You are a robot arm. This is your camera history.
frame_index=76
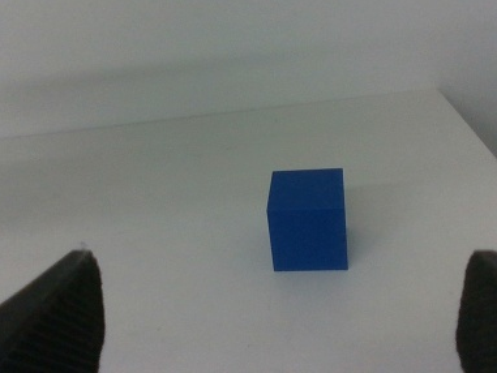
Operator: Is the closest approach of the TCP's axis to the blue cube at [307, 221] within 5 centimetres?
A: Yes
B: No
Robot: B
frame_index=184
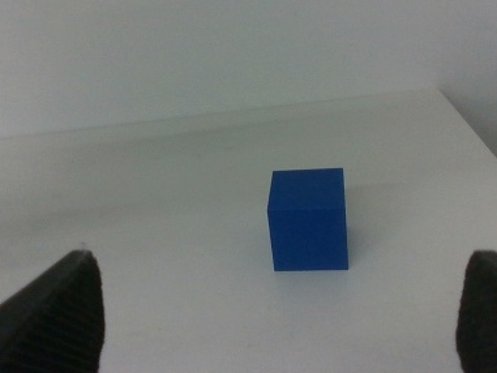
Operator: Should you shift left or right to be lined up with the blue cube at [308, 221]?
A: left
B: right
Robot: B
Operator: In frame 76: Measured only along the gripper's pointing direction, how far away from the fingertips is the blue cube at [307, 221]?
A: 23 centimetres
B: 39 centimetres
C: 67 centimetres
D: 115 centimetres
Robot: A
